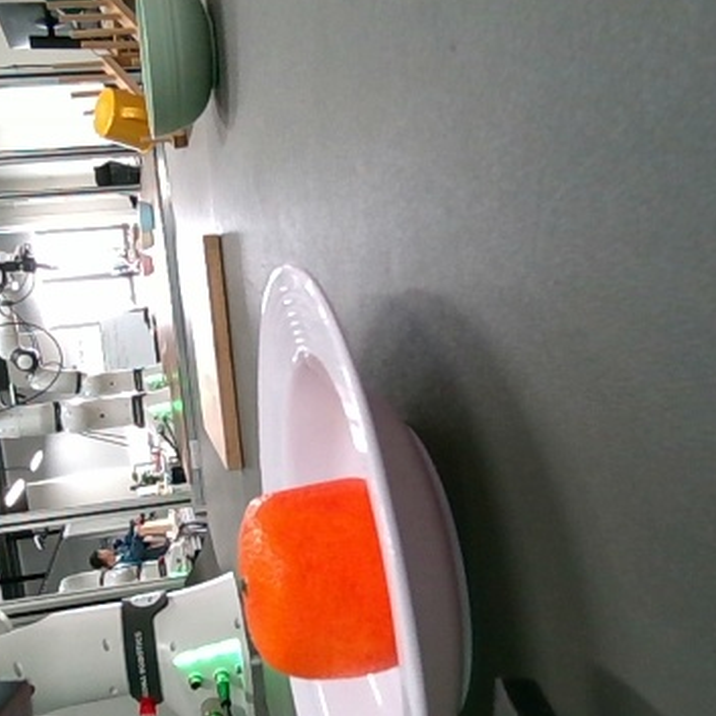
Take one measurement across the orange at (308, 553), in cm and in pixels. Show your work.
Actual size ≈ 6.1 cm
Edges: (295, 486), (333, 677)
Apparent size = √((333 − 295)² + (677 − 486)²) = 195 px
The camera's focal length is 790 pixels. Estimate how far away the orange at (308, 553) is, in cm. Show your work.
Distance = focal length × actual size / apparent size = 790 × 6.1 / 195 = 24.7 cm
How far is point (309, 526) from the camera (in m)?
0.24
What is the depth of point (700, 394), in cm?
12.2
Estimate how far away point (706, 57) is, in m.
0.11
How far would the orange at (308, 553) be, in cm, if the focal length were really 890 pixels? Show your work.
Distance = focal length × actual size / apparent size = 890 × 6.1 / 195 = 27.8 cm
